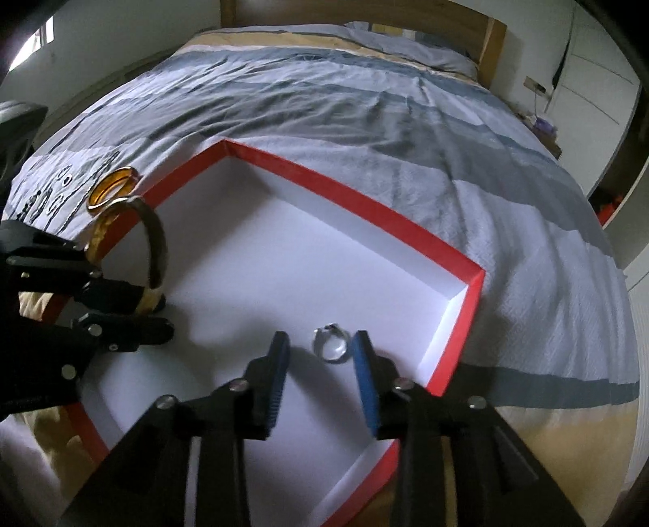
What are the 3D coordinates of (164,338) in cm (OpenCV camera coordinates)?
(-8.9, 3.7, 11.8)

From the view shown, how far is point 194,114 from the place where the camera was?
0.281m

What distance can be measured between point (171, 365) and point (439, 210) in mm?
215

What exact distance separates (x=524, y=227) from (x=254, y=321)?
245mm

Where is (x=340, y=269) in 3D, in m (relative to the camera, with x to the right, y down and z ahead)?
(0.012, -0.002, 0.148)

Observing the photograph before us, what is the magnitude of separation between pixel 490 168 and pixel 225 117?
13.56 inches

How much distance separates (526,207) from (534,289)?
4.56 inches

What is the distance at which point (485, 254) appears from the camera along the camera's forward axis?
15.4 centimetres

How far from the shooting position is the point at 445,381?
0.083 m

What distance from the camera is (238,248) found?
15.6cm

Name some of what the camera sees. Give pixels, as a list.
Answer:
- small silver ring [331, 345]
- bangle [152, 239]

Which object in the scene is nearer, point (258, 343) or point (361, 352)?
point (361, 352)

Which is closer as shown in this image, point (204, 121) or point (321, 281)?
point (321, 281)

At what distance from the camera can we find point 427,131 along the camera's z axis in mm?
266

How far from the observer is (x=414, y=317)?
132 mm

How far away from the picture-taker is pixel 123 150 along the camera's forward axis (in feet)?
0.777

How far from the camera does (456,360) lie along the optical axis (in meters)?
0.085

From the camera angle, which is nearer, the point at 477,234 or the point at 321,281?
the point at 321,281
